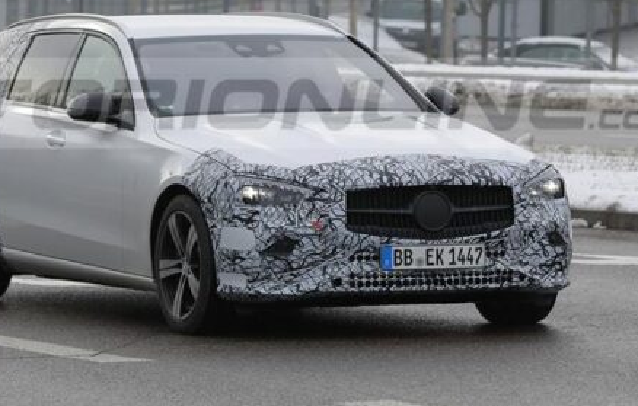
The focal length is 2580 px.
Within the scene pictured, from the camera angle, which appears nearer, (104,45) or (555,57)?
(104,45)

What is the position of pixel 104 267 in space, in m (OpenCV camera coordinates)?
(-1.05, 0.31, 12.59)

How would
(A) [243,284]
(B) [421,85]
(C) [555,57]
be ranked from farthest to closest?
(C) [555,57] → (B) [421,85] → (A) [243,284]

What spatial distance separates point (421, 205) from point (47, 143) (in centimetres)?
239

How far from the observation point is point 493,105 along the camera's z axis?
36.6 meters

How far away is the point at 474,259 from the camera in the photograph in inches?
459

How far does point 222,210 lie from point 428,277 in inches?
38.4

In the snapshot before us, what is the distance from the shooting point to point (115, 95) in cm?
1264

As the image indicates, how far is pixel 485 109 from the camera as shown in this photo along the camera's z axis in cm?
3566

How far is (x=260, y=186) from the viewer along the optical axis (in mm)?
11489

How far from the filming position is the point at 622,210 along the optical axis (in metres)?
18.6

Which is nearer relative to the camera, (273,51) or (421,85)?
(273,51)

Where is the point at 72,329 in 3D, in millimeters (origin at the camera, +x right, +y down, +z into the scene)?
(-1193, 613, 12473)

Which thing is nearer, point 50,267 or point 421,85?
point 50,267

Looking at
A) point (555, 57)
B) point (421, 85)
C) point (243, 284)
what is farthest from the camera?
point (555, 57)

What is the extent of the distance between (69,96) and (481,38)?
1423 inches

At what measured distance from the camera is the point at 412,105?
42.5 feet

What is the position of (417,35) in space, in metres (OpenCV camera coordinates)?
(2.02, -3.43, 52.96)

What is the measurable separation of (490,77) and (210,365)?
31.0m

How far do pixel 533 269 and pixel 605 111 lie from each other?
23262 mm

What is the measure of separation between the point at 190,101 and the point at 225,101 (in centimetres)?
17

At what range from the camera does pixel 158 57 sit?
42.7 feet

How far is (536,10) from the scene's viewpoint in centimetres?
5282
